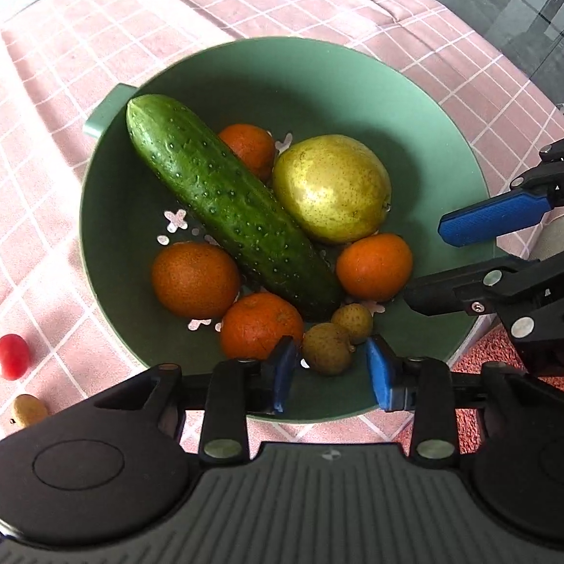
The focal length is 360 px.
Operator: Would light from a torch held at the cucumber have to travel left or right across the picture to reach the yellow-green pear?
Robot: right
Operator: From the camera's view, can you rule out the cucumber being to the right of the yellow-green pear?
Robot: yes
